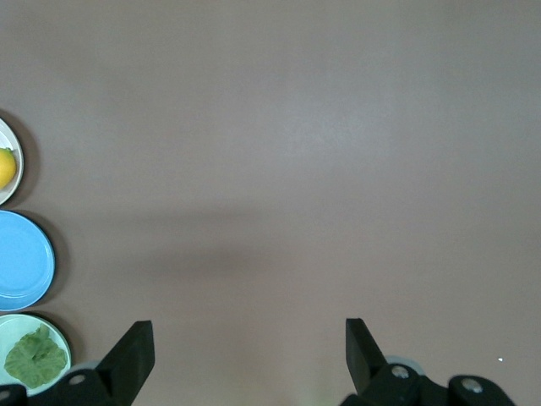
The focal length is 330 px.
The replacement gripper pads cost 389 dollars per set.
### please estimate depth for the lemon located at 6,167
0.602m.

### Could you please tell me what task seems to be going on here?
The robot may be about to sort or move toy-like food items among plates, though the exact task isn't clear from this photo alone.

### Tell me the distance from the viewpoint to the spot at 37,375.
0.636m.

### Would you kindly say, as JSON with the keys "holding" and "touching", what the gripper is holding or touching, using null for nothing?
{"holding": null, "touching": null}

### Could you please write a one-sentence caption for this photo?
An open black gripper hovers over a mostly bare grey-beige surface with three plates along its left edge.

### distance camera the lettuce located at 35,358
0.635m.

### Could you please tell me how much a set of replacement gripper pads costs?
A set of replacement gripper pads costs 389 dollars.

